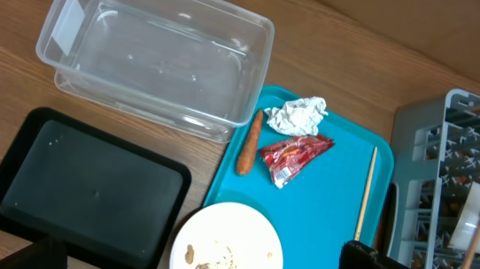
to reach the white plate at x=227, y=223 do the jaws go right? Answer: yes
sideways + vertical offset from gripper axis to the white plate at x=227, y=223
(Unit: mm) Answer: It's 38 millimetres right and 242 millimetres down in the gripper's frame.
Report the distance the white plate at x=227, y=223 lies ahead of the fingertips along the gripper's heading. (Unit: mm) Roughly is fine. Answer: The white plate at x=227, y=223: 301 millimetres.
